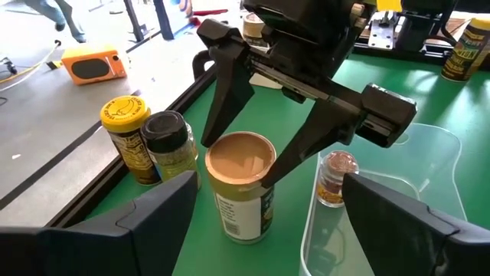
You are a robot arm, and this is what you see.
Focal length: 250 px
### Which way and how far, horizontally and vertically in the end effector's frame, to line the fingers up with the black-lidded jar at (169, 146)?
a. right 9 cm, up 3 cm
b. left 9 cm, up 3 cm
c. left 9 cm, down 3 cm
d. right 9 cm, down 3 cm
c

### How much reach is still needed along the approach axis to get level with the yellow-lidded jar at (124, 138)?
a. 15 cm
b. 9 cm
a

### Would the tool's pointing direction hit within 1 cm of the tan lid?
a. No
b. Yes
a

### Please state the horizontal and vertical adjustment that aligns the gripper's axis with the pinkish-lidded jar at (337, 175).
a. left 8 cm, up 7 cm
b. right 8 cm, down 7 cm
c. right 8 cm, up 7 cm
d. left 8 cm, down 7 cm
b

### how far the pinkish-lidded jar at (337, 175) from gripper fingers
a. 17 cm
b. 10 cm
a

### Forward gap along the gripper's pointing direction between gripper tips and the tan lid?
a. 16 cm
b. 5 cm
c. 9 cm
c

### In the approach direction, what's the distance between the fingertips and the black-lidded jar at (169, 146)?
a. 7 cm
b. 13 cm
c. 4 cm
b

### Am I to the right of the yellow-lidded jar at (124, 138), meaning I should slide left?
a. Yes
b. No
a

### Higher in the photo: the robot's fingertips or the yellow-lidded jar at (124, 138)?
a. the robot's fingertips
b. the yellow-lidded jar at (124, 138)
b

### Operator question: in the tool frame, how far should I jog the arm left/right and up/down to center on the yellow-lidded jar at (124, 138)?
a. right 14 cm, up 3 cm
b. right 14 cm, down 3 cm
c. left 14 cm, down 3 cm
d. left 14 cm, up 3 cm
c

